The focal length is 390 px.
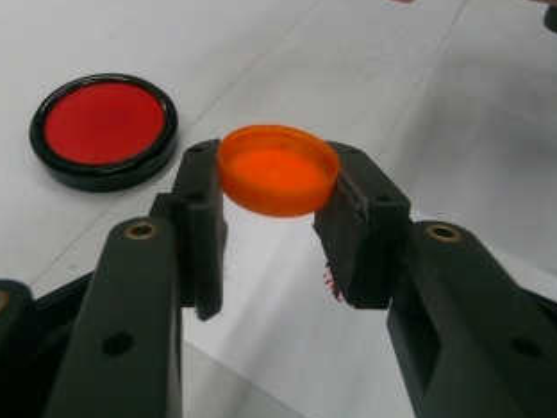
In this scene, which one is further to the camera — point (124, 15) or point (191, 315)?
point (124, 15)

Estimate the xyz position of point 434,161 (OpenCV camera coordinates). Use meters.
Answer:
(0.081, -0.025, 0.210)

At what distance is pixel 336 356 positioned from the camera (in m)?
0.145

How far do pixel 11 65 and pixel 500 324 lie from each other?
0.257 m

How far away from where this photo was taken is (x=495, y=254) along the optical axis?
183 mm

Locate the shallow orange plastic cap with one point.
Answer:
(277,168)

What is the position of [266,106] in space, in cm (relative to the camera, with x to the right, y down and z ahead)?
(-0.7, -5.7, 21.6)

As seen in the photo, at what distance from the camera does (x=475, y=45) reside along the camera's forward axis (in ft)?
0.925

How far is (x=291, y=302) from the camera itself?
0.154m

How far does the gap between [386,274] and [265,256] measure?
8.3 cm

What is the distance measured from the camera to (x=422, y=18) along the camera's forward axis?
293mm

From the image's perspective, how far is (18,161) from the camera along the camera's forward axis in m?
0.171

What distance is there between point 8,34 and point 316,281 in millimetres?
234

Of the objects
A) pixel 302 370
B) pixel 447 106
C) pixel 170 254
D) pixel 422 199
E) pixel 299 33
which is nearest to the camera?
pixel 170 254

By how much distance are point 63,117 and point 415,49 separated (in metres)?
0.224

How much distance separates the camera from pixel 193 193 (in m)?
0.079

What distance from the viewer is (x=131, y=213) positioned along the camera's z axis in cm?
16.5

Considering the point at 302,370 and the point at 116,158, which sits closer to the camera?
the point at 302,370
